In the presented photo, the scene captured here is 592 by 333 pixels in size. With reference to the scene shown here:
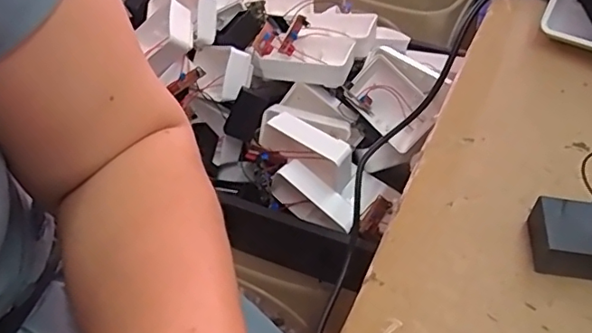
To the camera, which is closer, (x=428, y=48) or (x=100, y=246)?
(x=100, y=246)

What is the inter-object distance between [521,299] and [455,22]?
903 millimetres

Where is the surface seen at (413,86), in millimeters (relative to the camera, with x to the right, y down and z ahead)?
(114, -78, 523)

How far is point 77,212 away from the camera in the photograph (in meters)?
0.240

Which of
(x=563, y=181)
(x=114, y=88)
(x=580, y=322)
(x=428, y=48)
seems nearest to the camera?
(x=580, y=322)

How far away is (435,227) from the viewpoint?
0.243m

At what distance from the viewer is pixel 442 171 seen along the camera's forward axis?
10.51 inches

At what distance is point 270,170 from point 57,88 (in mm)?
355

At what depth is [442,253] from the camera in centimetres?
23.2

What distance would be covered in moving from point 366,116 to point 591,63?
244 millimetres

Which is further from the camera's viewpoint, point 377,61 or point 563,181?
point 377,61

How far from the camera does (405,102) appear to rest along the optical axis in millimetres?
533

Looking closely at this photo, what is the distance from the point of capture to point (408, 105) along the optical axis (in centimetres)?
53.4

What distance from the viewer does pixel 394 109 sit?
54.1 centimetres

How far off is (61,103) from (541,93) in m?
0.251

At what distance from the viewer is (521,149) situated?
0.905 ft

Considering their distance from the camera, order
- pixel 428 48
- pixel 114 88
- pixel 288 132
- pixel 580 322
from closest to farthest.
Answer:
pixel 580 322 → pixel 114 88 → pixel 288 132 → pixel 428 48

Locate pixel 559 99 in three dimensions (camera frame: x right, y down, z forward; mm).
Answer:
(150, -38, 303)

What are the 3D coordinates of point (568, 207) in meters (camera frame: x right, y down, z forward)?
(0.117, 0.018, 0.228)

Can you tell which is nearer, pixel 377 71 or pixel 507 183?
pixel 507 183

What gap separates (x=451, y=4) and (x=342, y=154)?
61.2cm

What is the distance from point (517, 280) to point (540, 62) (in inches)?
6.45

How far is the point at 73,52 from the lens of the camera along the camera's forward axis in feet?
0.692
